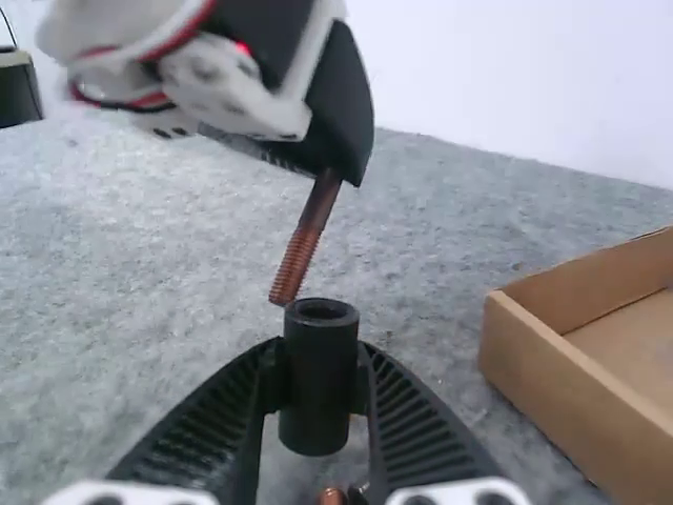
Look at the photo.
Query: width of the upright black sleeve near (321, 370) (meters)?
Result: ~0.017 meters.
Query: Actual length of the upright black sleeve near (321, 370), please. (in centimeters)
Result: ~4.0 centimeters.
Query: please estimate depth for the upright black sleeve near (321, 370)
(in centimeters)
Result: ~11.4 centimeters.
